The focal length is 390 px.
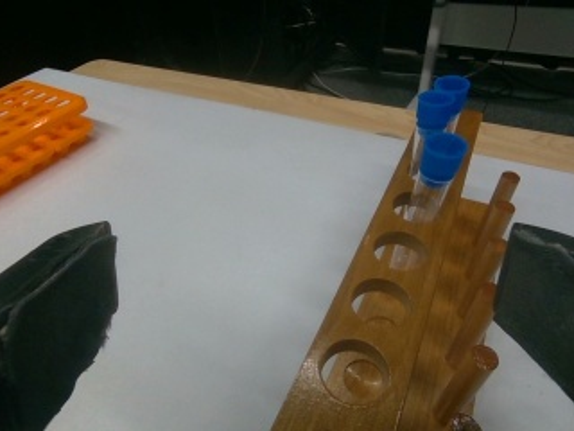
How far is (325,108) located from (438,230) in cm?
33.6

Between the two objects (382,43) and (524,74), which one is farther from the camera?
(524,74)

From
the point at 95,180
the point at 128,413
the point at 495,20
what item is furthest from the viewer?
the point at 495,20

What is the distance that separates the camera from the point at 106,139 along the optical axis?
424 mm

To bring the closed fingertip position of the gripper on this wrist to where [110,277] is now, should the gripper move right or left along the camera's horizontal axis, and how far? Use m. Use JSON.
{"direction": "left", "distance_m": 0.039}

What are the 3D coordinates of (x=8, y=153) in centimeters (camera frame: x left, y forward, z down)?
(26.0, 34.6, -5.7)

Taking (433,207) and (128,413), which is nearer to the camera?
(433,207)

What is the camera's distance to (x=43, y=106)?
1.278 feet

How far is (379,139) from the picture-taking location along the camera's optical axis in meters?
0.391

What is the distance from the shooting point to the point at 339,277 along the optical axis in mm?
268

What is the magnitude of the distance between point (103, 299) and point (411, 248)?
138 mm

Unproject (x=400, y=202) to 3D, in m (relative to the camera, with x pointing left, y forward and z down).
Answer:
(-0.057, 0.202, -0.007)

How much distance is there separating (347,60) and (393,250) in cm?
209.4

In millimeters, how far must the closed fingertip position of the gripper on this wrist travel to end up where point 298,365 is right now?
136

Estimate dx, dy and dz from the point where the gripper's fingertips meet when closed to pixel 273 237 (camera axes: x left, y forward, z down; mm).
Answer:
(13, 186, 11)

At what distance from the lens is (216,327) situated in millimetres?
243

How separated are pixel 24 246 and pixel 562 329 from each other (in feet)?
1.156

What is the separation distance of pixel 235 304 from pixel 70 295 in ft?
0.635

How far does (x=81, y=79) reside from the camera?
21.85 inches

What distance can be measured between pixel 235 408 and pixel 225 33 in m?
1.573

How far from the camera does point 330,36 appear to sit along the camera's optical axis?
2.031 metres

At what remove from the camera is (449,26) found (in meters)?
1.505

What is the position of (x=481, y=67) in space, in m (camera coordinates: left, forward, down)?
(-0.907, 1.866, -0.692)

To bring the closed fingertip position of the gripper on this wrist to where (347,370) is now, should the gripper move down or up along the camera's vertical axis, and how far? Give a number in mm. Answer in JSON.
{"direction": "down", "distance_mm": 75}

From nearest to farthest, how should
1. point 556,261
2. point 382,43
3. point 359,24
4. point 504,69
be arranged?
1. point 556,261
2. point 382,43
3. point 359,24
4. point 504,69

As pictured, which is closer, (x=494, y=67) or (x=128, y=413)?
(x=128, y=413)

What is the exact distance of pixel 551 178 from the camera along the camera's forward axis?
1.090 ft
